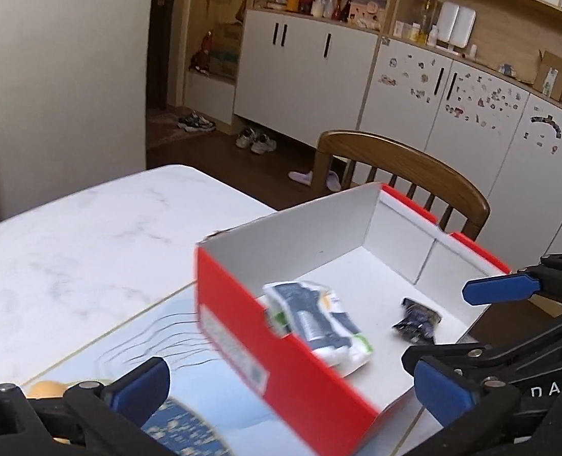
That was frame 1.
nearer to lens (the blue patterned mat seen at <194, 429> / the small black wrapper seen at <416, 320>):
the blue patterned mat
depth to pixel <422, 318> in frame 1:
0.401 metres
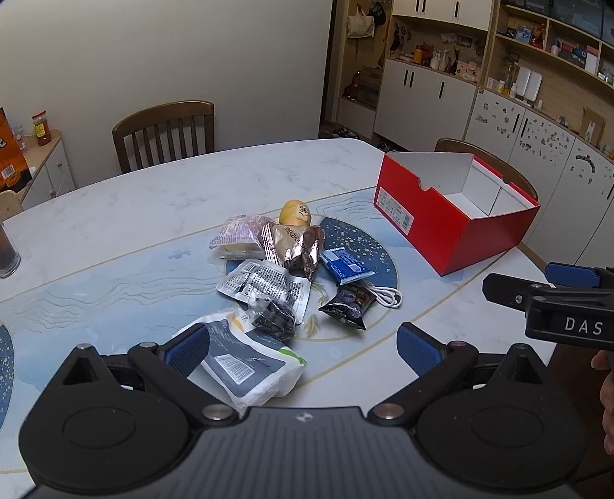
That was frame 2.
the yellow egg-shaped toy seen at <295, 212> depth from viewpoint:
0.429 metres
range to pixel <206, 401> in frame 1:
0.317 metres
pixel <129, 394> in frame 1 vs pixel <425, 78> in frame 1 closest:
pixel <129, 394> in frame 1
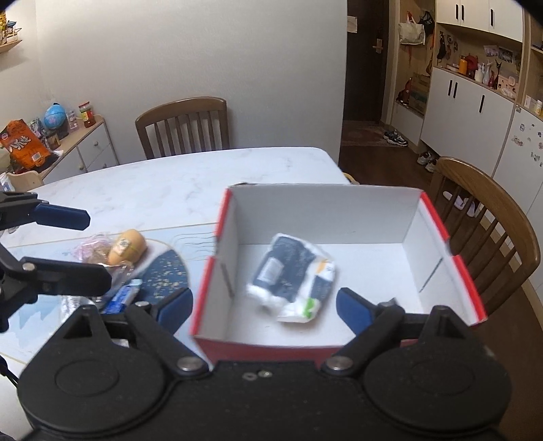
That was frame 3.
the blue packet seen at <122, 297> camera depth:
0.303 metres
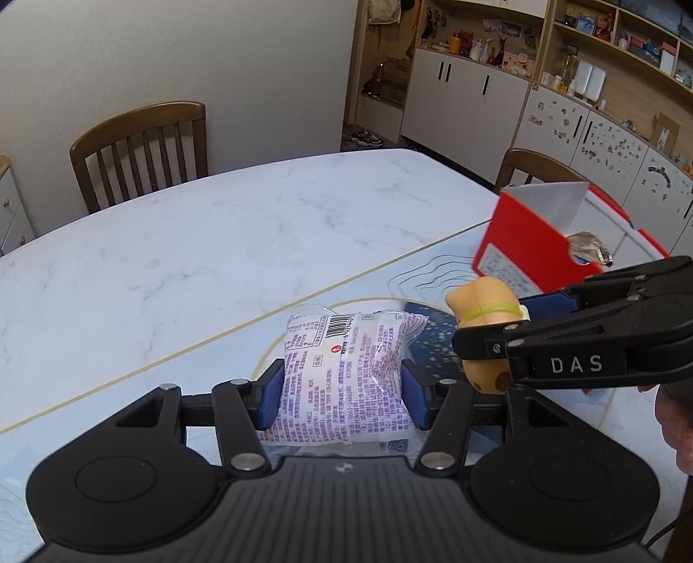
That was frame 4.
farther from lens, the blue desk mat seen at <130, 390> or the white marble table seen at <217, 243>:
the white marble table
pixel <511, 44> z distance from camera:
1.614 metres
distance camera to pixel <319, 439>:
0.122 metres
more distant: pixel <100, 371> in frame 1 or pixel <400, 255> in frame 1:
pixel <400, 255> in frame 1
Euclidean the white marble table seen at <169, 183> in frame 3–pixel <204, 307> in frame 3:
0.424 metres
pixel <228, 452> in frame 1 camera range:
0.278 metres
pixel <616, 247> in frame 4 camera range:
0.385 metres
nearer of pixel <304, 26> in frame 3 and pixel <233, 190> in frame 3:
pixel <233, 190> in frame 3
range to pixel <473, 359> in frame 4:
0.171 metres
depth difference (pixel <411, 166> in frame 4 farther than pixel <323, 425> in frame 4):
0.454 metres
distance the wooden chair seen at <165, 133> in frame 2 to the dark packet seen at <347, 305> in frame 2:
1.157 metres
